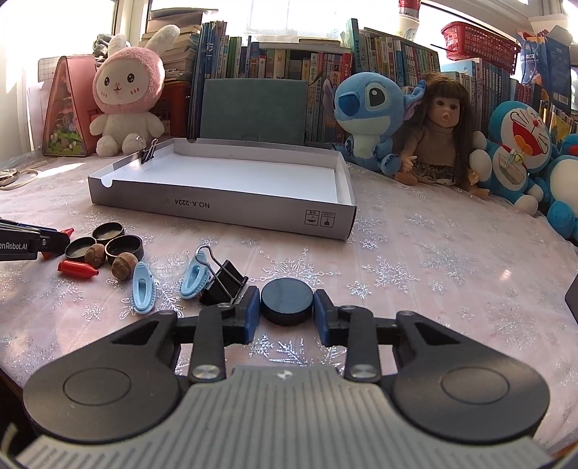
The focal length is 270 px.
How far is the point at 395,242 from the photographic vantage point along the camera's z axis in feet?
0.84

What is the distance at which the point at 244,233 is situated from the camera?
24.3cm

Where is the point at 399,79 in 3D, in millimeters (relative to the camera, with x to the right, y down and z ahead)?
(269, -356, 525)

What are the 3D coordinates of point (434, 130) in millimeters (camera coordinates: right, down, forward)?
(283, -190, 433)

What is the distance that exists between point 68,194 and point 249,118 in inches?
14.20

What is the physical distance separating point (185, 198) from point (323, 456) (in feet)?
0.80

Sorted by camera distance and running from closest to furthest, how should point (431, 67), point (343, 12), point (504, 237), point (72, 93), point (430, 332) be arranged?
point (430, 332) < point (504, 237) < point (72, 93) < point (431, 67) < point (343, 12)

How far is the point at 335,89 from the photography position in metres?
0.50

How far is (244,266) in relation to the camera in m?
0.20

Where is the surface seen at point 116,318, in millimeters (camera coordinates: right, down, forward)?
(-108, 57, 141)

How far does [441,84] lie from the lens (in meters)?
0.38

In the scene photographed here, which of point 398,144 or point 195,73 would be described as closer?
point 398,144

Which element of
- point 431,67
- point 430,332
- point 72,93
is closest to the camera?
point 430,332

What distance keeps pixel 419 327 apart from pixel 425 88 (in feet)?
1.58

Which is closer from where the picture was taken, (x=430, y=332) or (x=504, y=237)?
(x=430, y=332)

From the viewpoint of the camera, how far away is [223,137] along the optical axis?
516 mm

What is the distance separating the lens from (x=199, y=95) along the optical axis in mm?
546

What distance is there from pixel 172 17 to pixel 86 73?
0.25m

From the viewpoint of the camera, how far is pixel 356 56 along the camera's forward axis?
0.50 meters

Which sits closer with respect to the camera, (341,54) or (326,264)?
(326,264)

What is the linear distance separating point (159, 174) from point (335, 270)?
292 millimetres

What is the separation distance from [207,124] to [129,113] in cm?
17.1

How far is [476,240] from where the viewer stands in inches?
10.90
